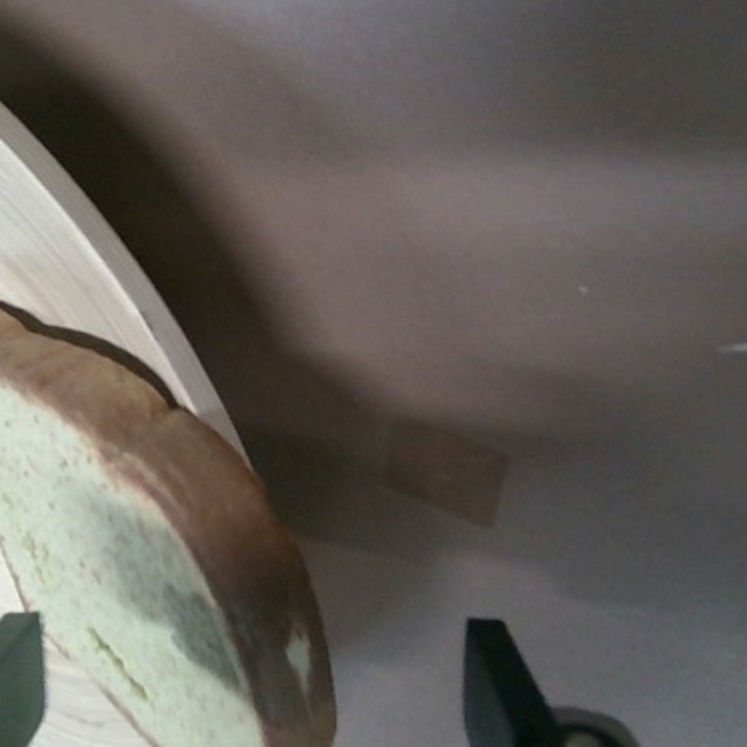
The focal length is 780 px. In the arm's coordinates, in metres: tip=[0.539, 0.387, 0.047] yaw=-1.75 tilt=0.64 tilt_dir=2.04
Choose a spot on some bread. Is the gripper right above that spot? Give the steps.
Bread: at (161, 571)
Where the gripper would land: (260, 641)
Offset right in the image ≈ -0.017 m
Offset up in the image ≈ 0.019 m
Image right, in the arm's axes = (cos(yaw), sin(yaw)) = (cos(-1.75), sin(-1.75)) = (-0.178, -0.984)
Image up, in the arm's axes = (-sin(yaw), cos(yaw)) = (0.984, -0.178)
Move = offset right × image right + offset up × image up = -0.017 × (-0.178, -0.984) + 0.019 × (0.984, -0.178) = (0.022, 0.013) m
Goal = tip + move = (0.539, 0.387) + (0.022, 0.013) = (0.561, 0.400) m
Length of the move = √(0.022² + 0.013²) = 0.026 m
Lined up (within 0.02 m)? 0.026 ≥ 0.02, so no
